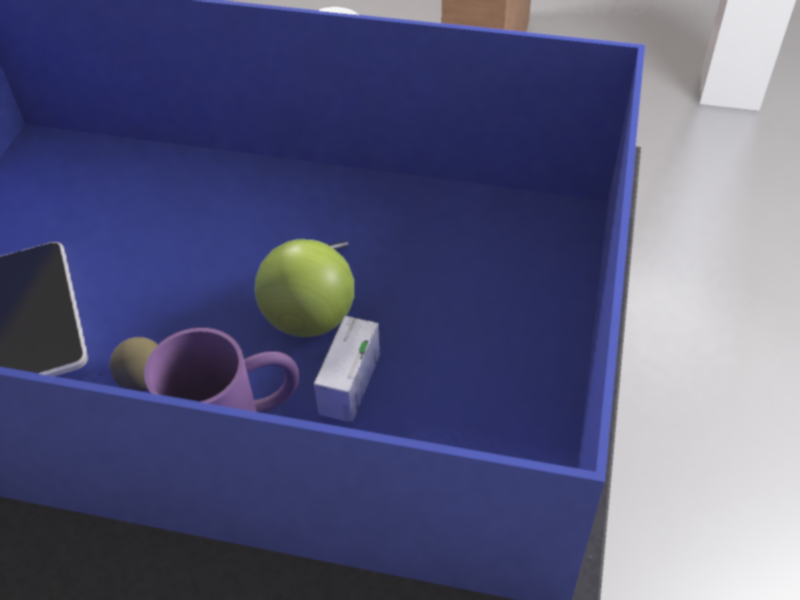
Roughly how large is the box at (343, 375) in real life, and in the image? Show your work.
Physical size: about 7.9 cm
Edges: (327, 416), (366, 321)
Size in pixels = sqrt((366 - 327)^2 + (416 - 321)^2) = 103 px
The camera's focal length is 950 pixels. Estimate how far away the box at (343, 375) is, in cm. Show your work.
Distance = focal length * physical size / size in pixels = 950 * 7.9 / 103 = 72.9 cm
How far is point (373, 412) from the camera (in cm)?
73.6
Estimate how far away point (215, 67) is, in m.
0.86
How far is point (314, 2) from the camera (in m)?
2.57
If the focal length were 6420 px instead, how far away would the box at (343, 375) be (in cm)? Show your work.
Distance = focal length * physical size / size in pixels = 6420 * 7.9 / 103 = 492.4 cm
